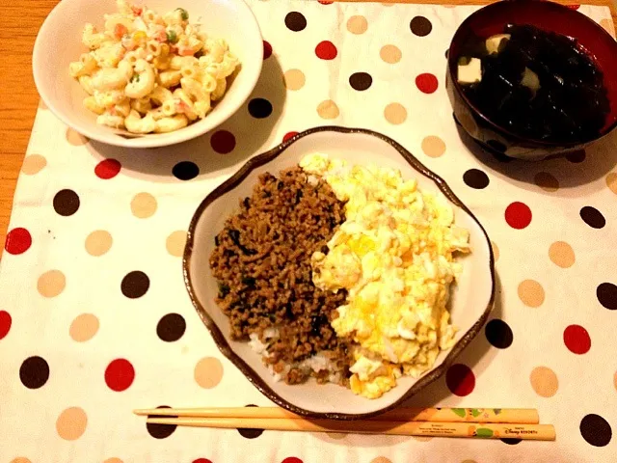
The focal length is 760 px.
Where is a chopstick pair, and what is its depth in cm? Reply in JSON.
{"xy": [374, 424], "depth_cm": 41.4}
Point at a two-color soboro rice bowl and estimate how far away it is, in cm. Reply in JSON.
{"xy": [339, 273], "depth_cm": 40.1}
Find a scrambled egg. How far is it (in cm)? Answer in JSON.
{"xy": [388, 271], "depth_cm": 40.4}
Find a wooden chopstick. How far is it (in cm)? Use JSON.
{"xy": [375, 428], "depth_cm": 41.5}
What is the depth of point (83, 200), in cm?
46.6
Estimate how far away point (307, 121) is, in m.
0.50
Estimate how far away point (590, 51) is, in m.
0.49
